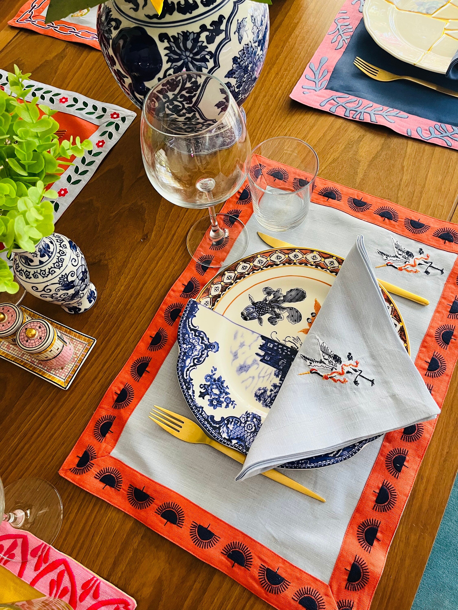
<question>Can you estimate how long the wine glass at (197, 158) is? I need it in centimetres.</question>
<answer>approximately 21.2 centimetres</answer>
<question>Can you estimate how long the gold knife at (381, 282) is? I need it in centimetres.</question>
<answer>approximately 22.3 centimetres</answer>
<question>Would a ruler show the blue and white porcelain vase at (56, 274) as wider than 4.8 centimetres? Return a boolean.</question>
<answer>true</answer>
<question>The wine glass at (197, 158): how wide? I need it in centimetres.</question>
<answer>approximately 11.4 centimetres</answer>
